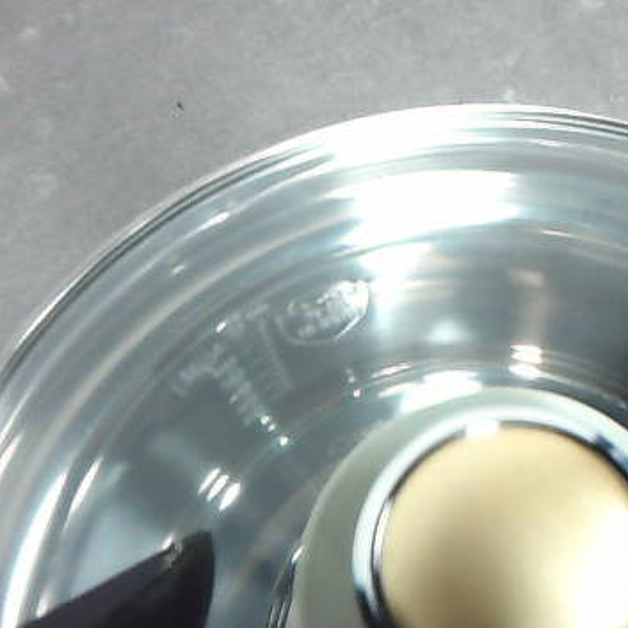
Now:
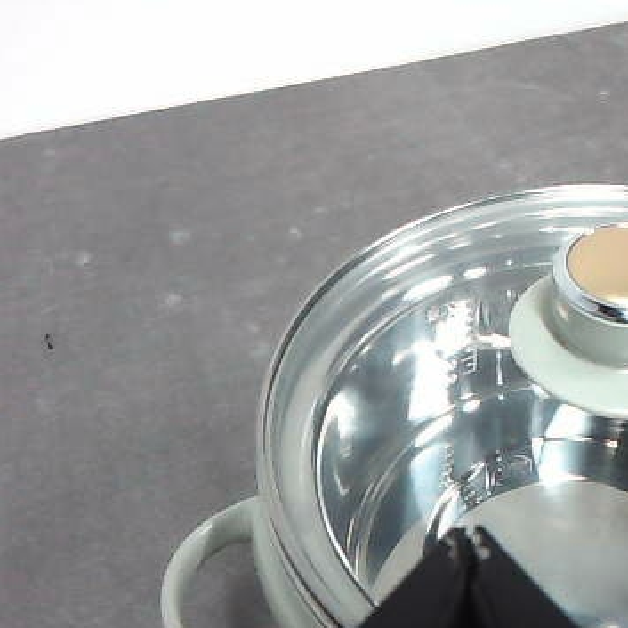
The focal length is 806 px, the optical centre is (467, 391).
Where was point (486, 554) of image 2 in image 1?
on the gripper
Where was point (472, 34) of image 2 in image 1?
out of view
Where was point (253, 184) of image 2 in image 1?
out of view
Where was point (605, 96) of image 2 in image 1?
out of view
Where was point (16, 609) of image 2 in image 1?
out of view
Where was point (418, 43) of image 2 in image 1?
out of view
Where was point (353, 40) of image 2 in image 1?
out of view
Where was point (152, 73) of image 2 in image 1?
out of view
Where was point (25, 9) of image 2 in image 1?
out of view
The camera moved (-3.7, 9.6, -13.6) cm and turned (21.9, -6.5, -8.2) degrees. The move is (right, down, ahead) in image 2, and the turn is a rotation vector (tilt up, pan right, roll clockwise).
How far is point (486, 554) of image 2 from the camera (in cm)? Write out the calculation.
In image 1: it moves with the camera, so can't triangulate
Depth ~ 11.9 cm
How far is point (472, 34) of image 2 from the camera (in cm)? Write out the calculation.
In image 1: out of view, so can't triangulate
Depth ~ 77.2 cm
